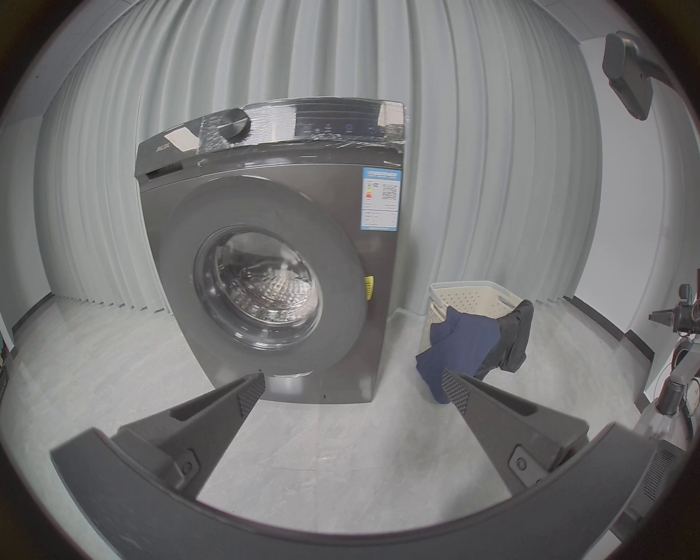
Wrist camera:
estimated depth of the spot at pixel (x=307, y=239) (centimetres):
31
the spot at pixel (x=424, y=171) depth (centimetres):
81
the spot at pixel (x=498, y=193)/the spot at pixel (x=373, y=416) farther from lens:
spot at pixel (x=498, y=193)
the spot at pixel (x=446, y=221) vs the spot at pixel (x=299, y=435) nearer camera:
spot at pixel (x=299, y=435)
